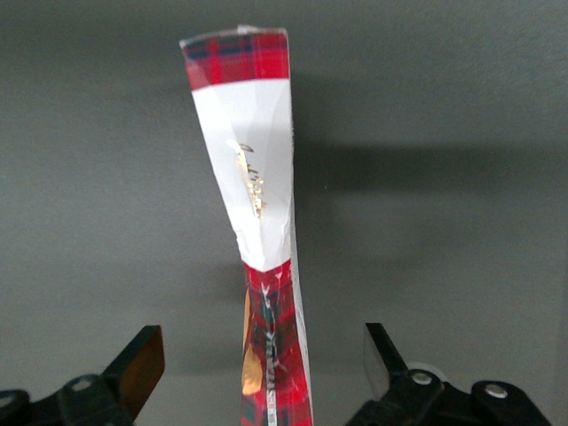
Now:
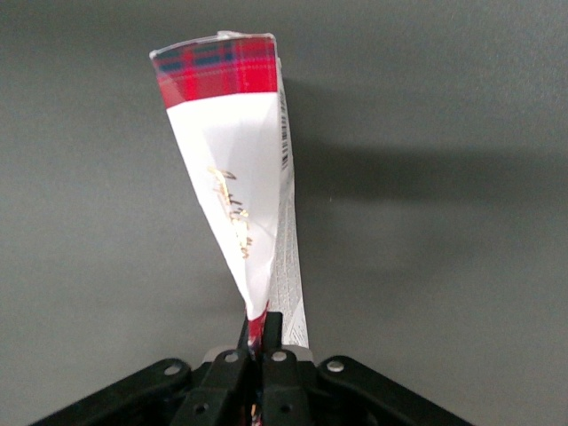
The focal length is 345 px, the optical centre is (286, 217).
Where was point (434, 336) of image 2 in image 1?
[430, 316]
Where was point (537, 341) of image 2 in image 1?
[527, 318]
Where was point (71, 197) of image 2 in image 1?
[88, 194]
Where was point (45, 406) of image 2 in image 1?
hidden
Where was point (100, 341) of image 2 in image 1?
[119, 327]
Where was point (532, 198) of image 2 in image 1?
[519, 184]
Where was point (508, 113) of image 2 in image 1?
[495, 103]
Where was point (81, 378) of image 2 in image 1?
[103, 361]
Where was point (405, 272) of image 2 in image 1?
[400, 257]
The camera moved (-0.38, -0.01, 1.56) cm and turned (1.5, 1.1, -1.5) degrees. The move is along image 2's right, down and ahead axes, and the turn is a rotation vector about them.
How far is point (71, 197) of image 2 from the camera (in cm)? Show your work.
In image 1: (88, 194)
Lens distortion: small
Without the rotation = (88, 194) rotated by (-1.5, -1.1, 1.5) degrees = (80, 198)
Parallax in x = 80 - 71 = 9 px, too small to triangulate
Estimated depth: about 22.1 cm
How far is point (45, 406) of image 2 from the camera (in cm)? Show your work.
In image 1: hidden, so can't triangulate
Estimated depth: about 26.0 cm
